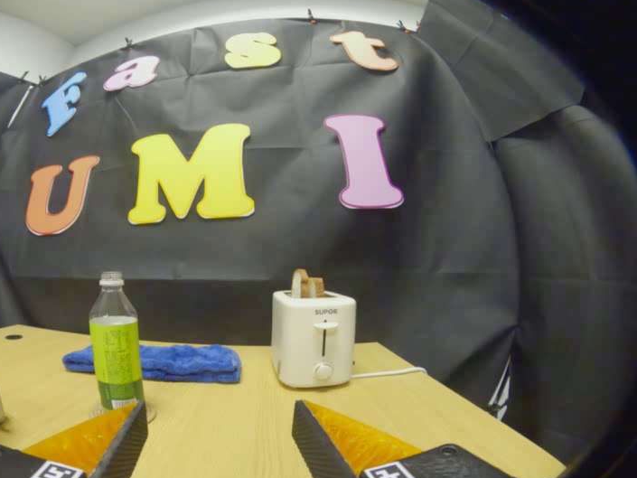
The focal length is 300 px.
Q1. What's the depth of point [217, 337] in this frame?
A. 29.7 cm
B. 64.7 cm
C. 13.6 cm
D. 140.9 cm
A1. B

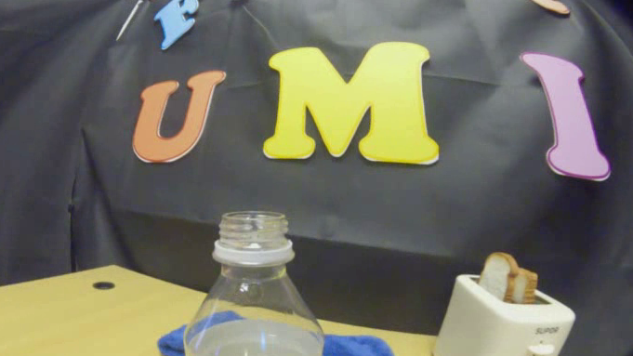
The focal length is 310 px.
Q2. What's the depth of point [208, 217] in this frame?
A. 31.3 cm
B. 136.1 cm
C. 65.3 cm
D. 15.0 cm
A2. C

